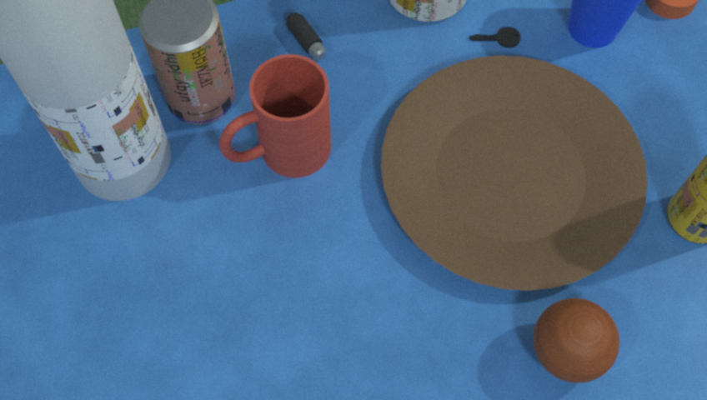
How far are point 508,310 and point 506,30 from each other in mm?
291

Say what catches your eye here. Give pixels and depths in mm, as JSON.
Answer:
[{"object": "can", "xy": [188, 57], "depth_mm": 691}, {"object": "ball", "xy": [576, 340], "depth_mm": 633}]

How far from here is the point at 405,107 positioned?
777 millimetres

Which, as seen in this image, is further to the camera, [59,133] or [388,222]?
[388,222]

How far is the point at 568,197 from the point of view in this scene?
2.470 feet

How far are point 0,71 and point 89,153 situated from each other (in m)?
0.210

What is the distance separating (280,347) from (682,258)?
0.357 m

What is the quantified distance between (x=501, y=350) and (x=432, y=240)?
10.9 centimetres

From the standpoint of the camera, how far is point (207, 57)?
0.703m

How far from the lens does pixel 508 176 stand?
0.762 meters

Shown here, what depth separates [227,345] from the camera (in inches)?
27.43

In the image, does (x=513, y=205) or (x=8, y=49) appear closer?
(x=8, y=49)

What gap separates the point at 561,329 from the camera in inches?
25.18

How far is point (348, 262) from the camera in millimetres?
729

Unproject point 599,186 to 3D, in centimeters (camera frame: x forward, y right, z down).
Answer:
(75.3, 22.2, -1.2)

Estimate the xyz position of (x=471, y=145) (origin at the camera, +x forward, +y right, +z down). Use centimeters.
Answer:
(77.6, 10.9, -5.1)

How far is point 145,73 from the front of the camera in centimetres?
81.4

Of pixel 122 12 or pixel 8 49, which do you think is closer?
pixel 8 49
